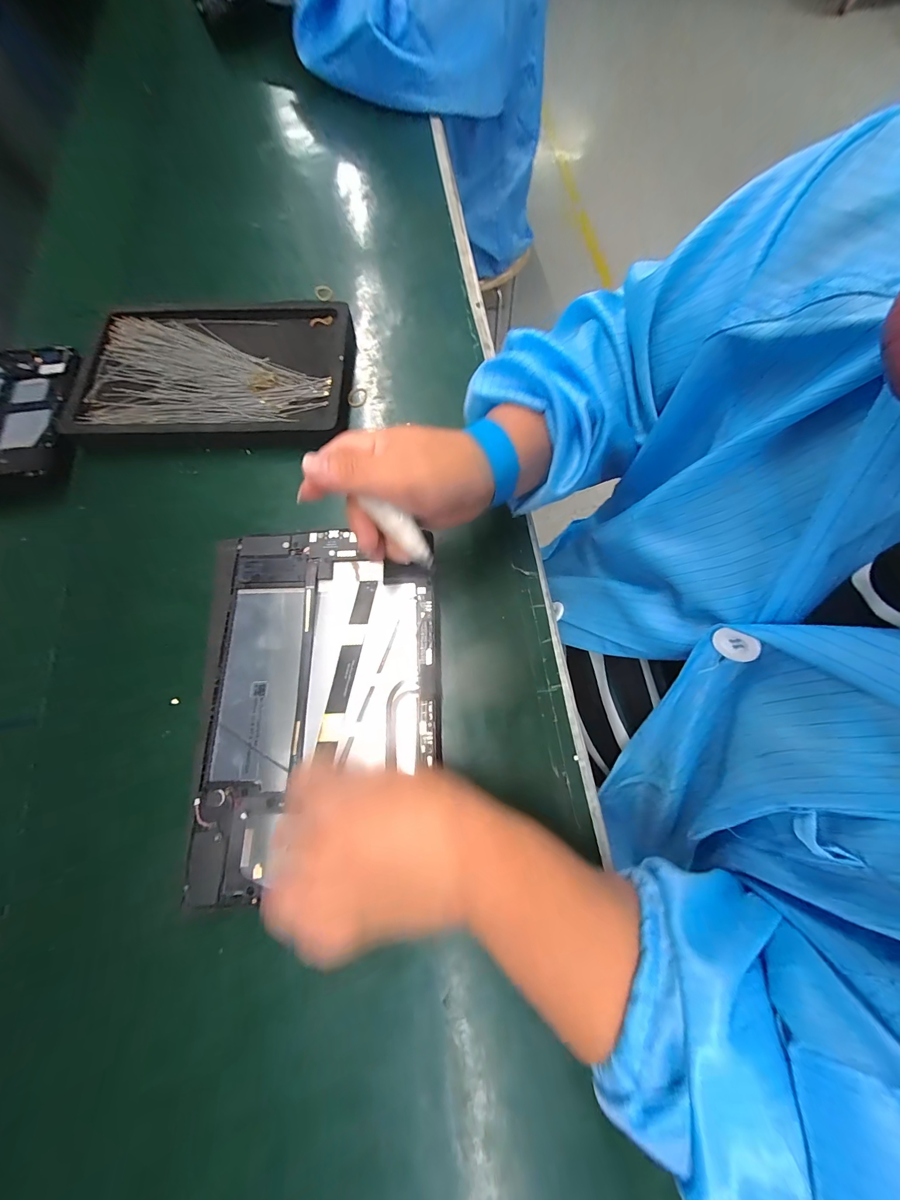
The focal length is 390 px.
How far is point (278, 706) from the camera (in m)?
0.26
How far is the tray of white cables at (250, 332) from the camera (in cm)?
36.7
